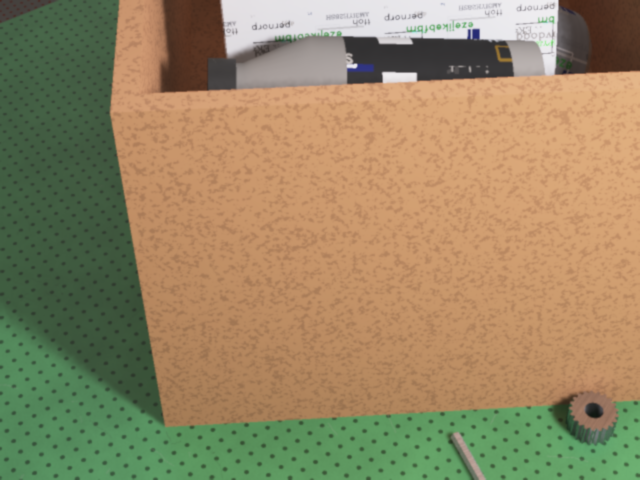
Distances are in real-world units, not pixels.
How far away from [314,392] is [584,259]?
0.158 m

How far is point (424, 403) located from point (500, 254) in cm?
11.9

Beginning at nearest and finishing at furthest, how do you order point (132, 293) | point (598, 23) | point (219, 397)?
1. point (219, 397)
2. point (132, 293)
3. point (598, 23)

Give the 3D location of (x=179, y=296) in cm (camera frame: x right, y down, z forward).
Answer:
(-6.6, 2.6, 56.0)

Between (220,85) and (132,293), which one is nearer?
(220,85)

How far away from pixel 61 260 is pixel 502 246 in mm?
293

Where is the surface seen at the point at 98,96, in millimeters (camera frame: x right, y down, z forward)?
(-152, -98, 822)

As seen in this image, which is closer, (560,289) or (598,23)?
(560,289)

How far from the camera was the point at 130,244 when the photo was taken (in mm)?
727

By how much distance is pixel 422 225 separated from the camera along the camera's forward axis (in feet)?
1.757

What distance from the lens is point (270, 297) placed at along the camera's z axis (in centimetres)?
56.5

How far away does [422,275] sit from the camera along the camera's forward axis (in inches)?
22.06

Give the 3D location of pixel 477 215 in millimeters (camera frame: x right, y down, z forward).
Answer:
(70, -11, 533)

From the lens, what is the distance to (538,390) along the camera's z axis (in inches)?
24.98

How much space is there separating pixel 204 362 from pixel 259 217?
107 mm

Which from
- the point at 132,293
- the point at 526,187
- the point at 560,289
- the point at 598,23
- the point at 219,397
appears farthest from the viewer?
the point at 598,23

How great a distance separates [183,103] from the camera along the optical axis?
0.480 meters

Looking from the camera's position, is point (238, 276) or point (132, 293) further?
point (132, 293)

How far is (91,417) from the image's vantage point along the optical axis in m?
0.641

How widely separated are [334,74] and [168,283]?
0.123 metres

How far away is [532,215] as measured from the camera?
0.535 meters

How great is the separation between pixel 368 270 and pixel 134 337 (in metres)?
0.182

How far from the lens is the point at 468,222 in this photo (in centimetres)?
53.6
